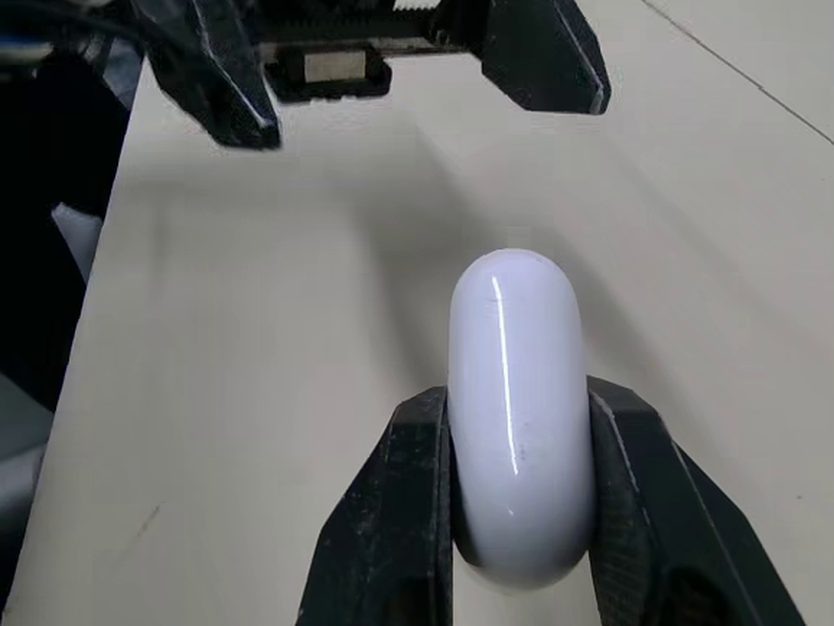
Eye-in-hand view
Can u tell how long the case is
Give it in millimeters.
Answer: 51 mm
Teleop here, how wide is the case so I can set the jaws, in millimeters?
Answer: 19 mm
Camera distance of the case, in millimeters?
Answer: 76 mm
